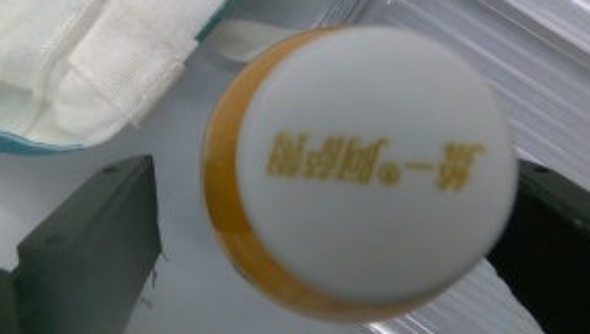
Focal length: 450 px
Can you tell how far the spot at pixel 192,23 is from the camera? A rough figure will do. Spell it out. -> thirteen centimetres
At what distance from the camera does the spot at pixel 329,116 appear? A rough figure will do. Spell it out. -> seven centimetres
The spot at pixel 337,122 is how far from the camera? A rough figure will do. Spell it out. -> seven centimetres
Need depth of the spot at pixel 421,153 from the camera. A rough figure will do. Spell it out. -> seven centimetres
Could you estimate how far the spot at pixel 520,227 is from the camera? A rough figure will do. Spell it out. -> nine centimetres
